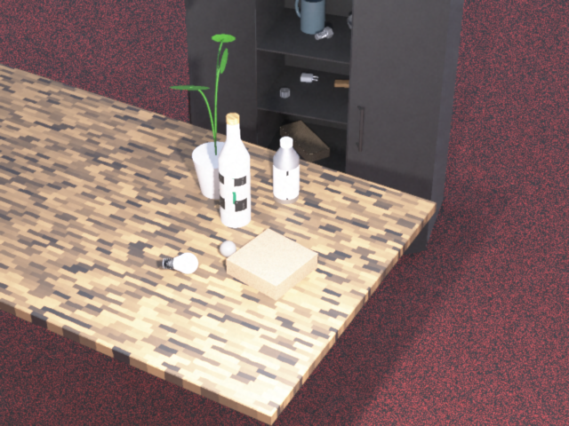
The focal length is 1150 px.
In terms of depth, which comes first from the camera: the surface at (467, 351) or the ball at (228, 248)? Answer: The ball at (228, 248).
What's the camera depth reading for the bulb at (181, 263), in m? Answer: 2.67 meters.
Let me know whether the surface at (474, 346) is farther from the camera than 2 meters. Return a boolean. Answer: True
